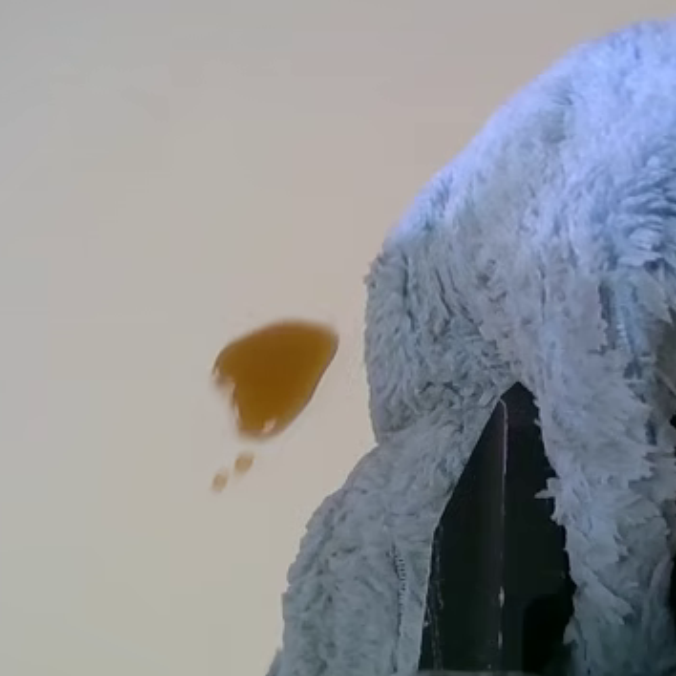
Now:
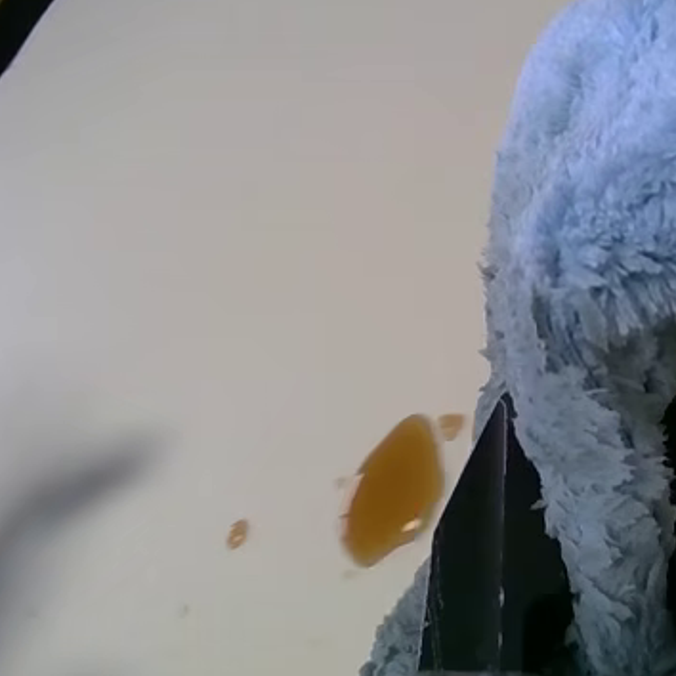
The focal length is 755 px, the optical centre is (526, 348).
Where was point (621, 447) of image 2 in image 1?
moved
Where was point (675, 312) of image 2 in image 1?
moved
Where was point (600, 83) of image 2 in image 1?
moved
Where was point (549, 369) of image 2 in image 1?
moved
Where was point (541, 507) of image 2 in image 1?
on the gripper
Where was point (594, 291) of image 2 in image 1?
moved
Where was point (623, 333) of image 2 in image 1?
moved
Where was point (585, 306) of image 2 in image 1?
moved
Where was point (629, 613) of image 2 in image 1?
moved
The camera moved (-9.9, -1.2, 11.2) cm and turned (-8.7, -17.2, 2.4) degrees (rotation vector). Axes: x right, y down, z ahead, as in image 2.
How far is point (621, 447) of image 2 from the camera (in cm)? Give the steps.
Same point in image 1: it moved, so can't triangulate
Depth ≈ 8.4 cm
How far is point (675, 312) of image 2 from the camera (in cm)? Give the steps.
Same point in image 1: it moved, so can't triangulate
Depth ≈ 8.8 cm
